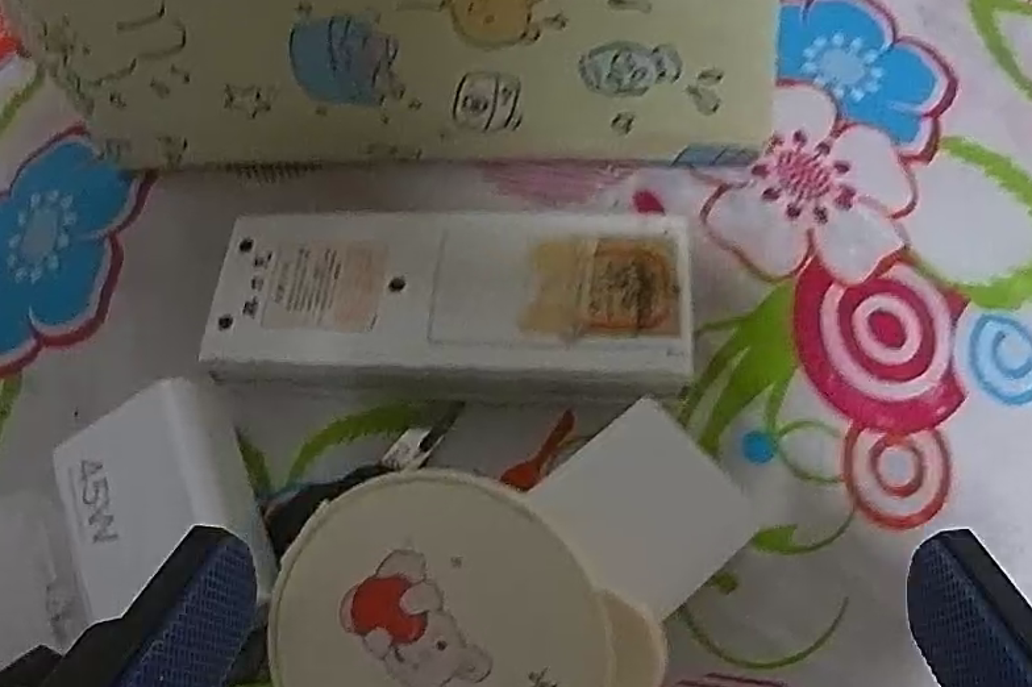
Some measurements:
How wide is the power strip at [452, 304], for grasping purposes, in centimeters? Somewhere near 4.5 centimeters.
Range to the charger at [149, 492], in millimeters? 161 millimeters, roughly.
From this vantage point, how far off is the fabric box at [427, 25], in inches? Looks like 7.0 inches.
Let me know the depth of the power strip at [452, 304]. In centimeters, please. Its depth is about 19.0 centimeters.
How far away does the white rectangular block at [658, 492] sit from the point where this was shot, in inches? Approximately 6.5 inches.
